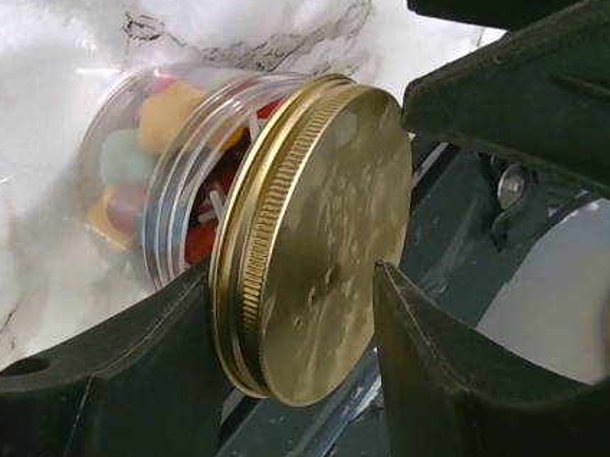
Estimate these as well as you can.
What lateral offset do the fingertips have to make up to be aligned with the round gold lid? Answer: I'd say 7mm right.
